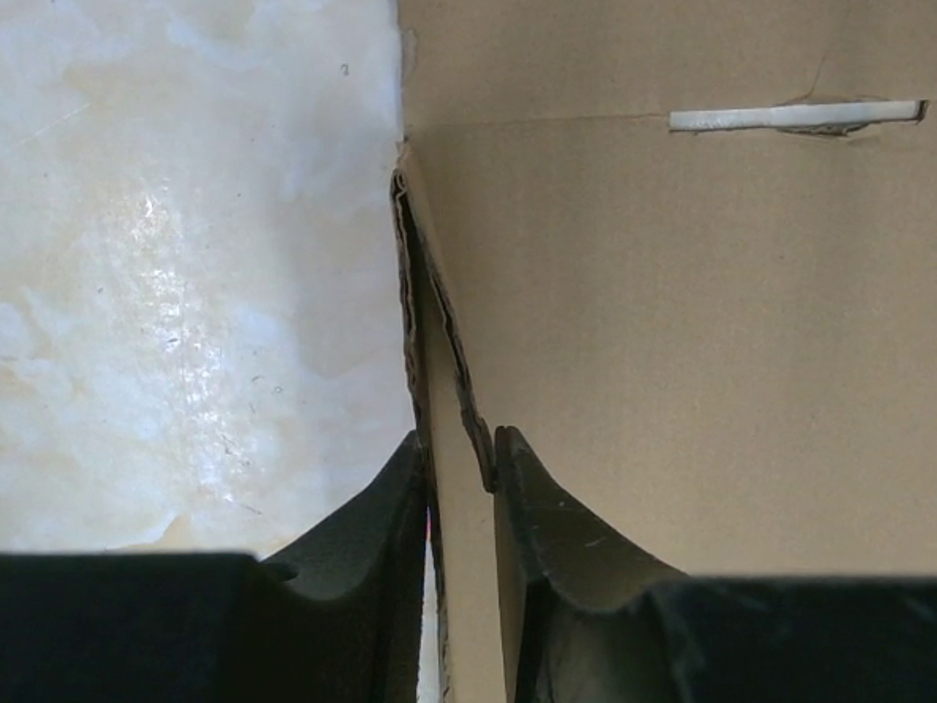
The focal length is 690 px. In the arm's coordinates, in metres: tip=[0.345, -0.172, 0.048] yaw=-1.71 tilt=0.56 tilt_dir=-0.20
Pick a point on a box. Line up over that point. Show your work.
Box: pixel (773, 319)
Where the gripper would land: (461, 392)
Error right in the image ≈ 0.079 m
Error up in the image ≈ 0.020 m
Image right, in the arm's axes = (cos(yaw), sin(yaw)) = (cos(-1.71), sin(-1.71)) = (-0.139, -0.990)
Image up, in the arm's axes = (-sin(yaw), cos(yaw)) = (0.990, -0.139)
Move = error right · image right + error up · image up = 0.079 · (-0.139, -0.990) + 0.020 · (0.990, -0.139) = (0.009, -0.081) m
Target = tip + move = (0.345, -0.172) + (0.009, -0.081) = (0.354, -0.253) m
Distance to move = √(0.009² + (-0.081)²) = 0.081 m
Lined up before the move (within 0.02 m)? 0.081 ≥ 0.02, so no
